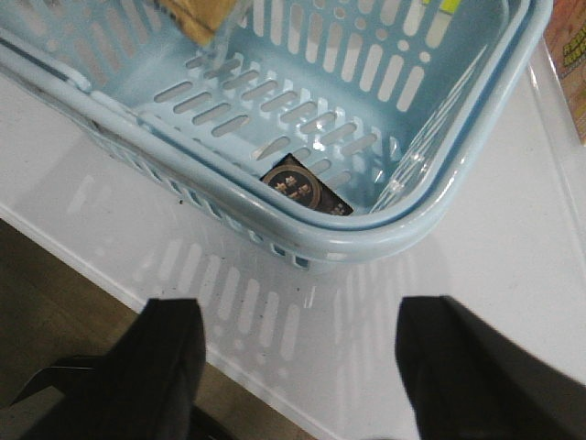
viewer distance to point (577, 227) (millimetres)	396
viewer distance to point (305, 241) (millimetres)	191
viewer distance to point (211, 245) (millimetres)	379
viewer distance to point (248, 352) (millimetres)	348
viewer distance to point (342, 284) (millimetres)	371
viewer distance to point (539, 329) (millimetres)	362
